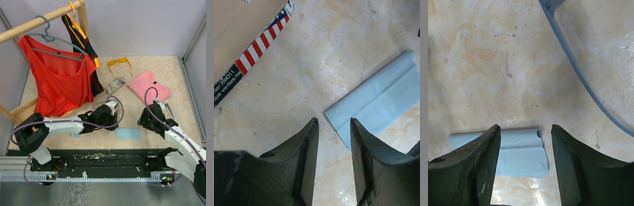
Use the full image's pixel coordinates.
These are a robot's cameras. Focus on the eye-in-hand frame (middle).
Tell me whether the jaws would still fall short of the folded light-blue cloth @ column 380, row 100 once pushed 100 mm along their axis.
No.

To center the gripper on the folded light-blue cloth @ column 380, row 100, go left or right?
right

